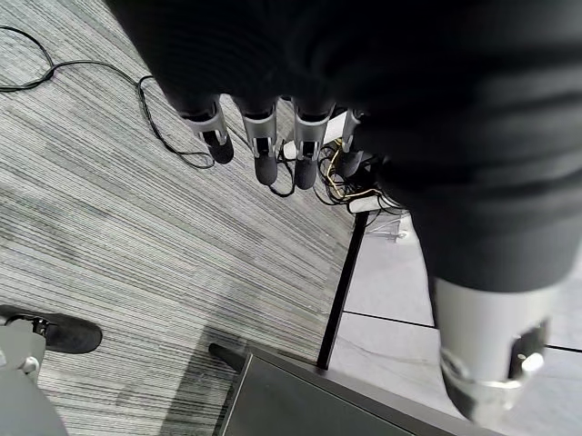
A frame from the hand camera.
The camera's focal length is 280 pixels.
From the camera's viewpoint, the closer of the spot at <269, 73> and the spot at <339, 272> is the spot at <269, 73>.
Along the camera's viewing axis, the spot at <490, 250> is 66 millimetres out.
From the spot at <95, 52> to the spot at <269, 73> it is 794 millimetres.
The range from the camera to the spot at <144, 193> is 680 millimetres.
